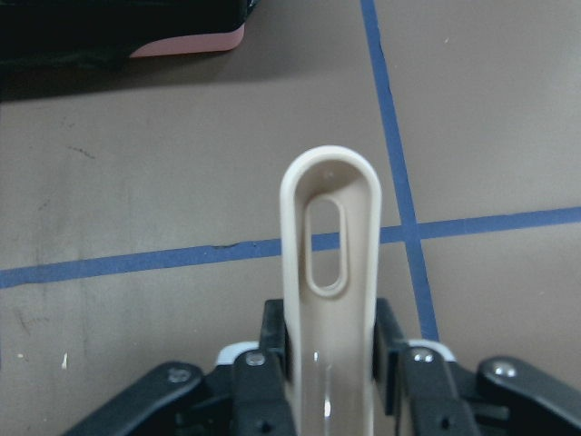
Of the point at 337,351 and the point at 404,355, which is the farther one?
the point at 337,351

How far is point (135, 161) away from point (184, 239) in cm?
5.6

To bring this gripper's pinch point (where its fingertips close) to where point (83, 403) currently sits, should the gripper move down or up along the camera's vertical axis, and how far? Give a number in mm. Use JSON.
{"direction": "down", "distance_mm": 59}

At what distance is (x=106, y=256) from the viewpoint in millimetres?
237

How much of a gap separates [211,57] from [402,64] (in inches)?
4.88

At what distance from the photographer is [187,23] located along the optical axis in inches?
9.30

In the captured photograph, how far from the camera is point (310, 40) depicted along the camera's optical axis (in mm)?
278

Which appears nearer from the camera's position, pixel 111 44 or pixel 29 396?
pixel 29 396

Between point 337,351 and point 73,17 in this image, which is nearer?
point 337,351

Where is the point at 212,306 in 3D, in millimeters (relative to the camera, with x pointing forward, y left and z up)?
(236, 47, -50)

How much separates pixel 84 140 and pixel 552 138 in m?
0.293

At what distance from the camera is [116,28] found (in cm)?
23.0

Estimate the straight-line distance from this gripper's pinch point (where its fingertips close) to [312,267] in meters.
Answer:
0.086

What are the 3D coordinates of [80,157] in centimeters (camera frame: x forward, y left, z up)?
(24.8, 12.7, 3.5)

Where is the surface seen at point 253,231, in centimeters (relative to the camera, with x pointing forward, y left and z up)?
(24.7, 2.5, -0.8)

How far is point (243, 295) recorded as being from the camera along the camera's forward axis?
23.8 centimetres

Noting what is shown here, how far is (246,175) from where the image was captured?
0.833 ft

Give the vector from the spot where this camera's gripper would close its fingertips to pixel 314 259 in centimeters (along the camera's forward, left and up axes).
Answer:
(8.6, 0.2, 1.4)

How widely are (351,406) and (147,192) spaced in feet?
0.541

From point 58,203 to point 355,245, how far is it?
183 millimetres

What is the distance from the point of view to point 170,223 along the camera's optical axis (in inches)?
9.61

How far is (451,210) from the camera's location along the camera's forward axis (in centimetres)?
25.9

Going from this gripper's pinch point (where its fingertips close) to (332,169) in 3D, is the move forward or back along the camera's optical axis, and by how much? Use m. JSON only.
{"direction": "back", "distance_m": 0.021}

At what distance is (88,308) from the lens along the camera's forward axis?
230 mm

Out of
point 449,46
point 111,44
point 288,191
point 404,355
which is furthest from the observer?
point 449,46

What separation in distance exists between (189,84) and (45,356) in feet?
0.573

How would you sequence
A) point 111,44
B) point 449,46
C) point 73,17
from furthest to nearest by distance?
point 449,46 > point 111,44 > point 73,17
